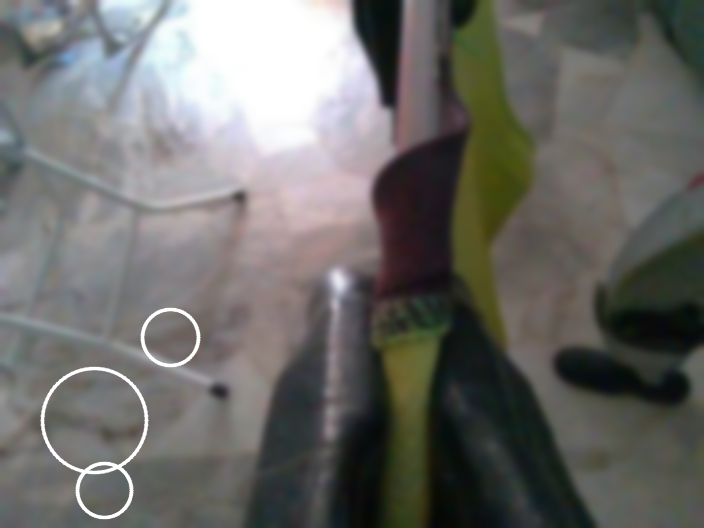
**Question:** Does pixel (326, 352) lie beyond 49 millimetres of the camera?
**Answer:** Yes.

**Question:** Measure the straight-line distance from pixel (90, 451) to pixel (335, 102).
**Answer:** Pixel (335, 102) lies at a distance from pixel (90, 451) of about 985 millimetres.

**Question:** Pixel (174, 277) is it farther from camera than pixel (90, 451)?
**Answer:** Yes.

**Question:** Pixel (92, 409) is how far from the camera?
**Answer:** The image puts pixel (92, 409) at a depth of 924 millimetres.

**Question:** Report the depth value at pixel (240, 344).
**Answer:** From the viewpoint of this photo, pixel (240, 344) is 921 millimetres away.

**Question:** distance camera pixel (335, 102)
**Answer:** In camera coordinates, pixel (335, 102) has a depth of 1207 millimetres.

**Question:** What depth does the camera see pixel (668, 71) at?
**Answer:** Pixel (668, 71) sits 1017 millimetres from the camera.

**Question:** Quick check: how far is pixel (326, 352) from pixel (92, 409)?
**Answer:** The direct distance between pixel (326, 352) and pixel (92, 409) works out to 1059 millimetres.

